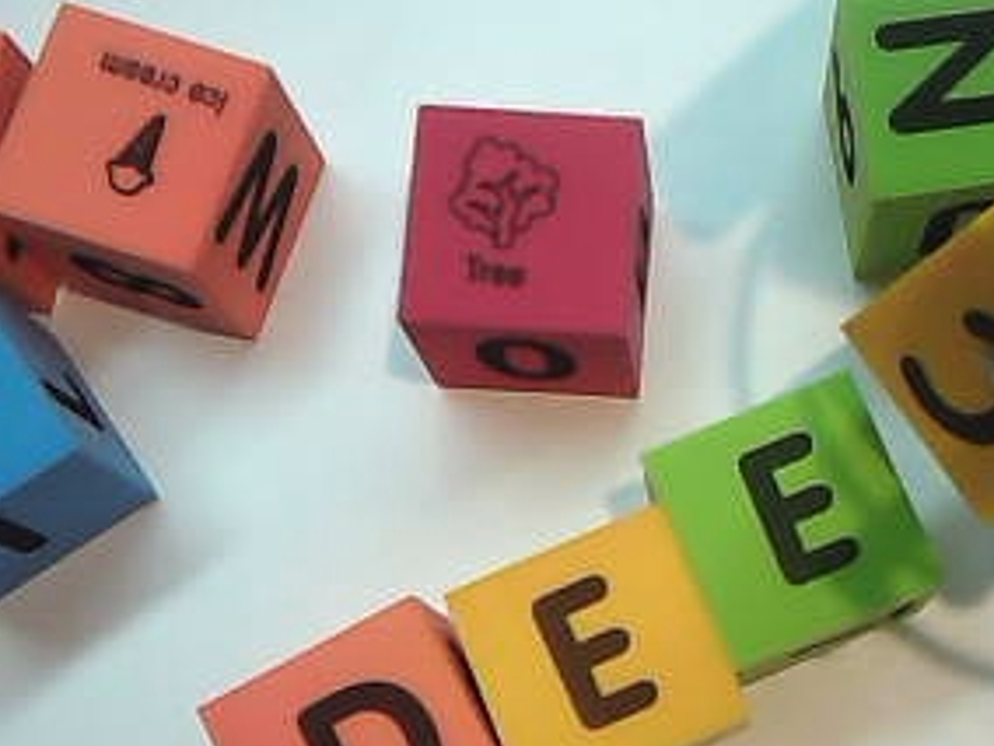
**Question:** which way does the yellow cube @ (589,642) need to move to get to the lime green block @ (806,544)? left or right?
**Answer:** right

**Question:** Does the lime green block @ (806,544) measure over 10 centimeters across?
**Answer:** No.

